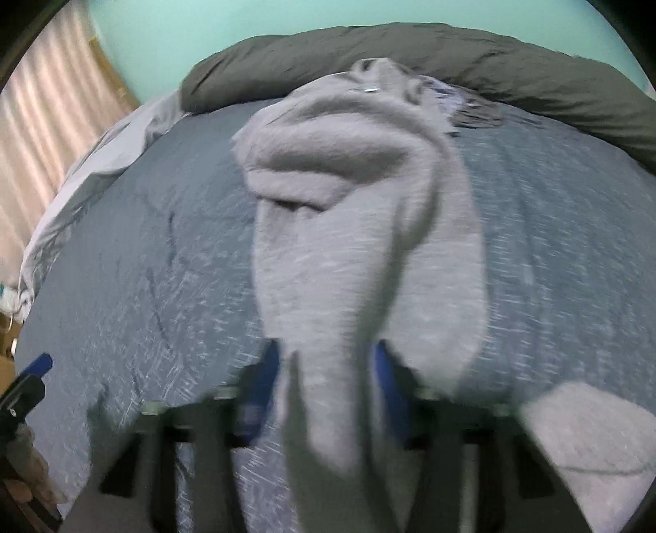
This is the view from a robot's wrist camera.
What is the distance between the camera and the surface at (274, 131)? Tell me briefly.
The surface at (274, 131) has a depth from the camera of 7.9 inches.
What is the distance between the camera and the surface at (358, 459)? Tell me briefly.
The surface at (358, 459) has a depth from the camera of 4.4 inches.
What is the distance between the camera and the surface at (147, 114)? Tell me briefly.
The surface at (147, 114) has a depth from the camera of 28.5 inches.
